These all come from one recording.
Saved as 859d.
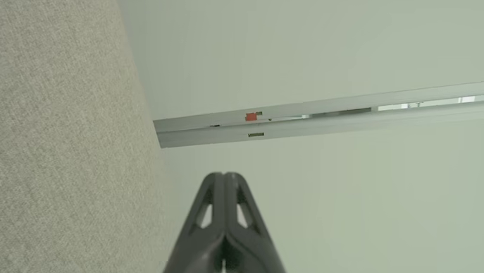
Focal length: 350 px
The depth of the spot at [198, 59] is seventy-two centimetres.
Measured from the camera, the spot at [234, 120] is seventy-eight centimetres away.
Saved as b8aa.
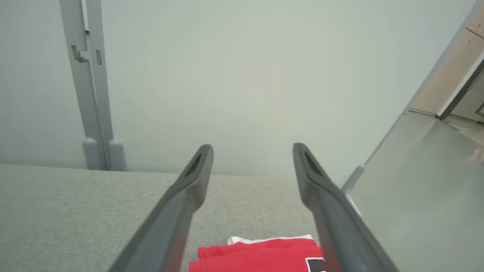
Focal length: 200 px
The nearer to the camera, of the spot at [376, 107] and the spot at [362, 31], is the spot at [362, 31].
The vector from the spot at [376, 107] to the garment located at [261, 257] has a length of seventy centimetres.
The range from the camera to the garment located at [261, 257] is twenty-four centimetres.
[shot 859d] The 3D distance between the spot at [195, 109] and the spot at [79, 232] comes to fifty-four centimetres.
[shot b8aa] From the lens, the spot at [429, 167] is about one hundred thirty-eight centimetres away.
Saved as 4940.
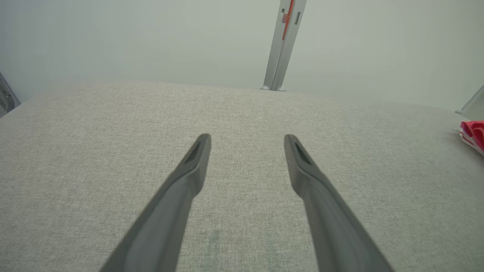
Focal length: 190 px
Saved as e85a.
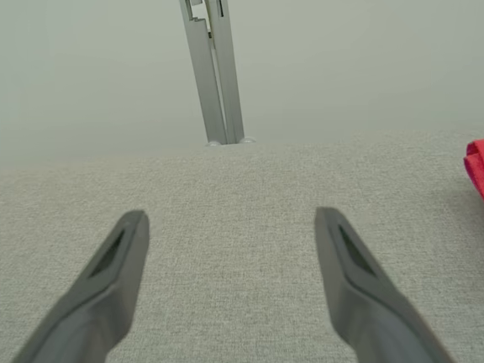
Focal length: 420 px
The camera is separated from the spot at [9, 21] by seventy-four centimetres.
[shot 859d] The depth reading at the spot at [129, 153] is thirty-five centimetres.
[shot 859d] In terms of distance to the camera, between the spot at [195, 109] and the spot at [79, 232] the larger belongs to the spot at [195, 109].
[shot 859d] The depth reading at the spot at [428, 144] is seventy-six centimetres.
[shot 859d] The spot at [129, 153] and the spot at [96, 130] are seven centimetres apart.
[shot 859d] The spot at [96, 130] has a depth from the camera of twenty-nine centimetres.
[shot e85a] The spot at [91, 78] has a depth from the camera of seventy-eight centimetres.
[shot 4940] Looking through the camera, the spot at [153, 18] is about fifty-six centimetres away.
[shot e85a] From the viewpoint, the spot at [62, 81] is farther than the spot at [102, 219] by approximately forty-one centimetres.
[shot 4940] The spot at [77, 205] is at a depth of seventeen centimetres.
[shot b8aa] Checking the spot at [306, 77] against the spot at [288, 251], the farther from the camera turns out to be the spot at [306, 77].
